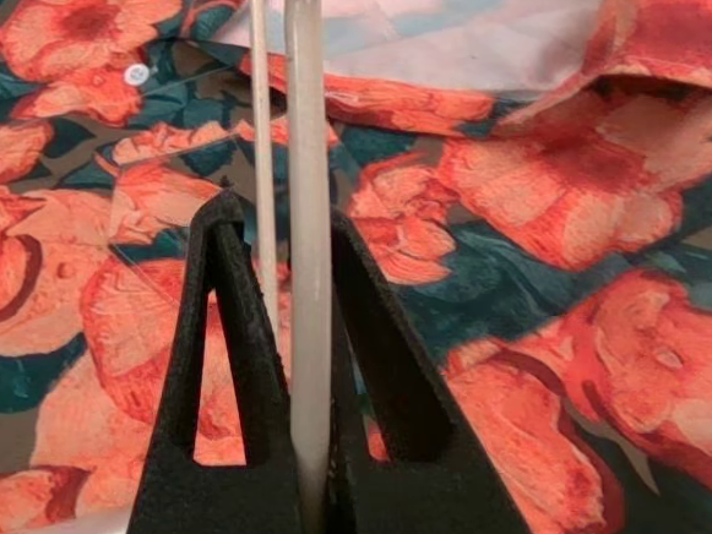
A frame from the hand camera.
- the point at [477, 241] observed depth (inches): 11.5
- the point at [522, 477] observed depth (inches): 9.0
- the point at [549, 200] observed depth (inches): 11.9
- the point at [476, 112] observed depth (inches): 13.1
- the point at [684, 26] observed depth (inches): 11.8
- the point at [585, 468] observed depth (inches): 9.1
